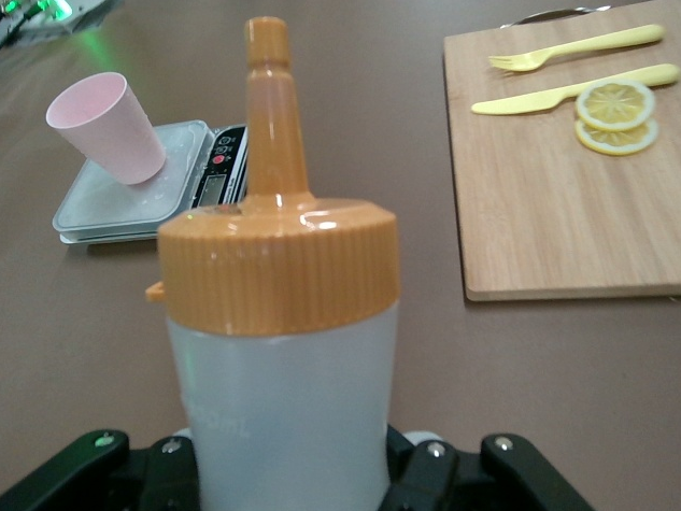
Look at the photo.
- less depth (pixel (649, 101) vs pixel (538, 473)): pixel (538, 473)
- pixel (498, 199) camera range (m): 0.337
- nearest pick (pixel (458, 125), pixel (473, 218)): pixel (473, 218)
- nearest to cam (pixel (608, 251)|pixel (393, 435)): pixel (393, 435)
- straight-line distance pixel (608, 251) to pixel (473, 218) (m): 0.096
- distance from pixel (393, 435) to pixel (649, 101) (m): 0.380
